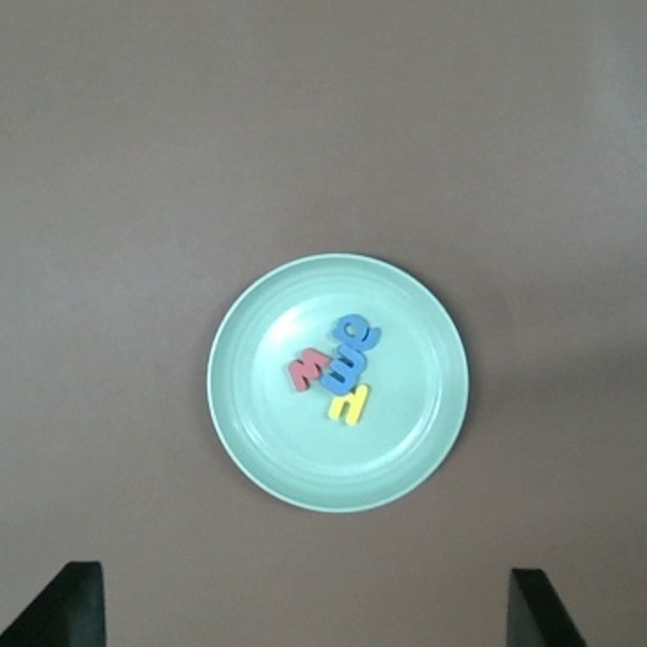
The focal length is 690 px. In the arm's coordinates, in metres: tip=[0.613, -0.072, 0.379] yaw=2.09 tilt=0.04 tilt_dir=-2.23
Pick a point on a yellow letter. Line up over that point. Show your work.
Yellow letter: pixel (348, 401)
Going straight down, the gripper lands at: (347, 398)
Error right in the image ~ 0.001 m
Error up in the image ~ -0.003 m
Image right, in the arm's axes = (cos(yaw), sin(yaw)) = (cos(2.09), sin(2.09)) = (-0.496, 0.868)
Image up, in the arm's axes = (-sin(yaw), cos(yaw)) = (-0.868, -0.496)
Move = error right * image right + error up * image up = 0.001 * (-0.496, 0.868) + (-0.003) * (-0.868, -0.496) = (0.002, 0.002) m
Target = tip + move = (0.613, -0.072) + (0.002, 0.002) = (0.615, -0.070) m
Distance to move = sqrt(0.002**2 + 0.002**2) = 0.003 m
Lined up before the move (within 0.02 m)? 0.003 < 0.02, so yes
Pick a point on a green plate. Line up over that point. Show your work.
Green plate: pixel (245, 431)
Going straight down, the gripper lands at: (347, 398)
Error right in the image ~ -0.081 m
Error up in the image ~ -0.025 m
Image right, in the arm's axes = (cos(yaw), sin(yaw)) = (cos(2.09), sin(2.09)) = (-0.496, 0.868)
Image up, in the arm's axes = (-sin(yaw), cos(yaw)) = (-0.868, -0.496)
Move = error right * image right + error up * image up = -0.081 * (-0.496, 0.868) + (-0.025) * (-0.868, -0.496) = (0.062, -0.058) m
Target = tip + move = (0.613, -0.072) + (0.062, -0.058) = (0.675, -0.130) m
Distance to move = sqrt(0.062**2 + (-0.058)**2) = 0.085 m
Lined up before the move (within 0.02 m)? 0.085 >= 0.02, so no
